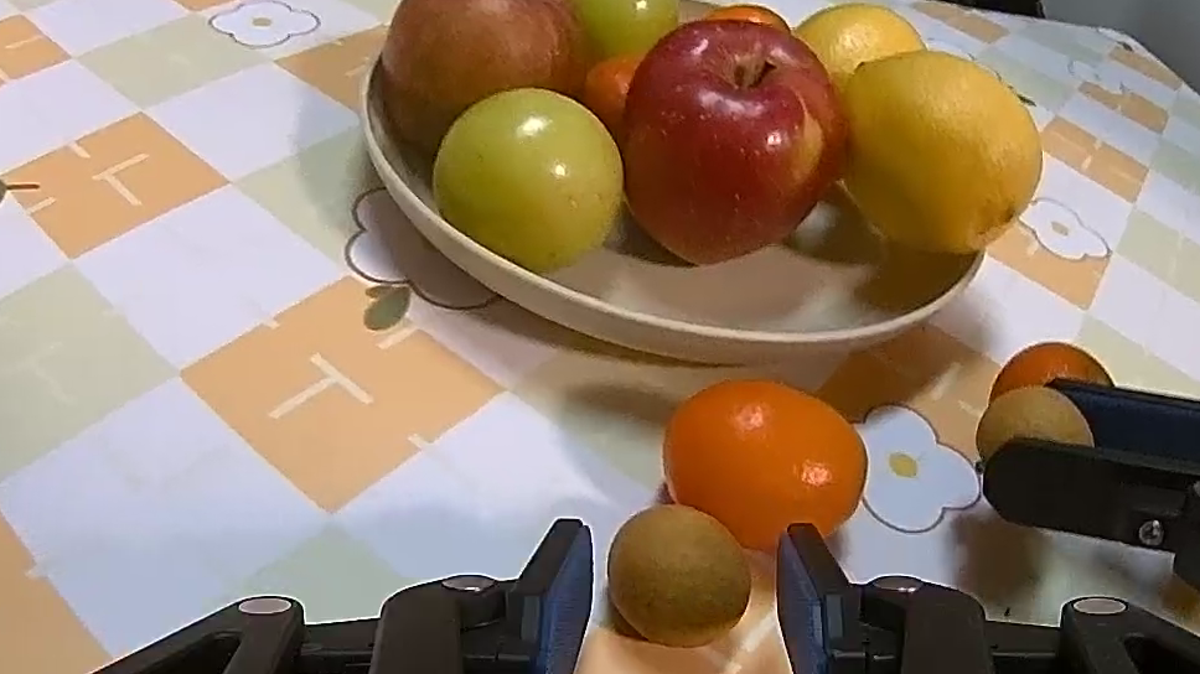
Input: Would it be a mistake to describe the green apple seen at x=528, y=171 as being to the right of the red apple seen at x=735, y=133 in this photo?
Output: yes
Input: For a grab at the centre of this view, which way would the grab be too far relative to the beige plate seen at x=832, y=289, left or right?
Output: left
Input: Approaching the red apple seen at x=735, y=133 to sweep it over to the green apple seen at x=528, y=171: come at it from the right or left, in camera terms?
Output: right
